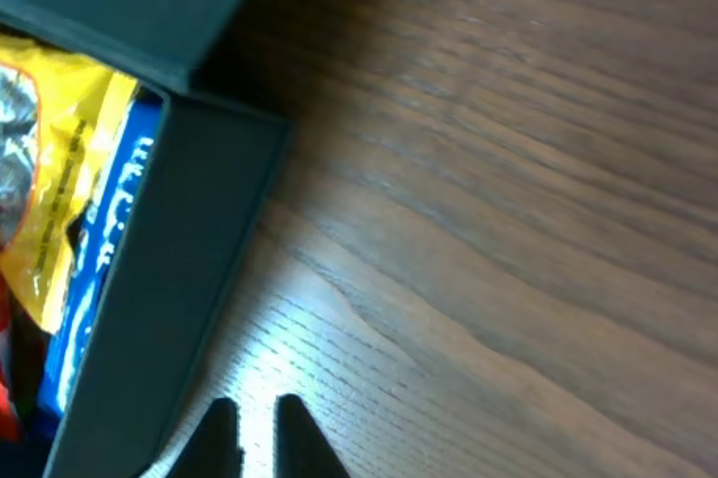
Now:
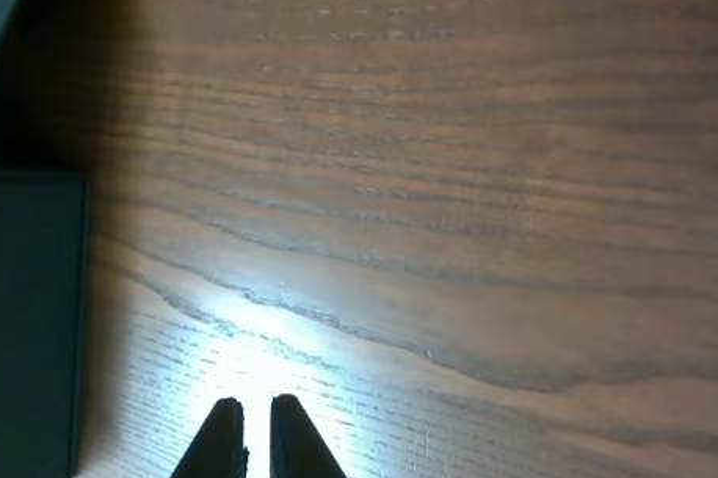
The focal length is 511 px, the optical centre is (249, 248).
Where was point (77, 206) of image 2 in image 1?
[267, 160]
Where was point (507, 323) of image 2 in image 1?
out of view
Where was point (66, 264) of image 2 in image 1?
[233, 229]
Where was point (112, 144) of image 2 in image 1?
[337, 93]
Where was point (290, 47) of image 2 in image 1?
[677, 38]
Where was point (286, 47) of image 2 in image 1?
[670, 36]
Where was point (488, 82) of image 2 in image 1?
out of view
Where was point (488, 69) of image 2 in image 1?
out of view
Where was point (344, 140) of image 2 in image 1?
[710, 184]
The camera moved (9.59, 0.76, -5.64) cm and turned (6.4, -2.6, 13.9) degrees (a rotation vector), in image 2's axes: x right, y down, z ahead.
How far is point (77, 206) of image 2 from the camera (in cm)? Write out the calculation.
Match in image 1: (267, 160)
Lens distortion: small
Without the rotation = (267, 160) rotated by (-6.4, 2.6, -13.9) degrees = (275, 213)
Parallax in x = 275 - 77 = 198 px
Pixels from centre = 275 - 249 = 26 px
Depth = (focal length · move right - pixels from centre · move ahead) / parallax = (511 · 9.59 - 26 · (-5.64)) / 198 = (4900.49 - (-146.64)) / 198 = 5047.13 / 198 = 25.5 cm
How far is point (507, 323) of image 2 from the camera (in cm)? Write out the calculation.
Match in image 1: out of view, so can't triangulate
Depth ≈ 18.2 cm
